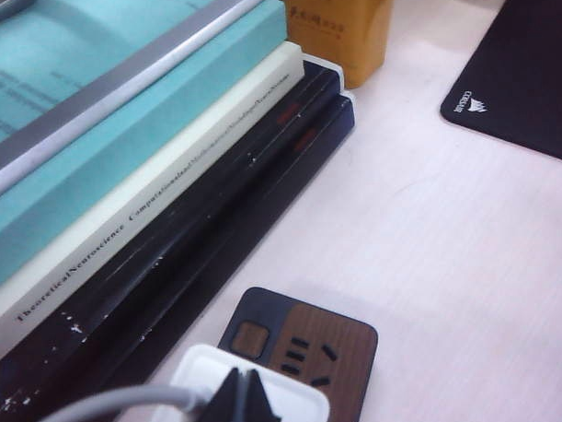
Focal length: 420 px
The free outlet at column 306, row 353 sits 7.6 inches from the camera.
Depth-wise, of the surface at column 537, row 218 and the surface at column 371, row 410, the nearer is the surface at column 371, row 410.
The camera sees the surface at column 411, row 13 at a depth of 16.9 inches.
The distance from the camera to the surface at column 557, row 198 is 11.0 inches.
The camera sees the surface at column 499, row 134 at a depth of 12.4 inches.
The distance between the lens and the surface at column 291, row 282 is 9.8 inches.
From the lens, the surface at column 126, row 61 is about 8.6 inches away.
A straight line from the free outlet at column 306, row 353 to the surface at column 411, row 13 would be 14.9 inches long.
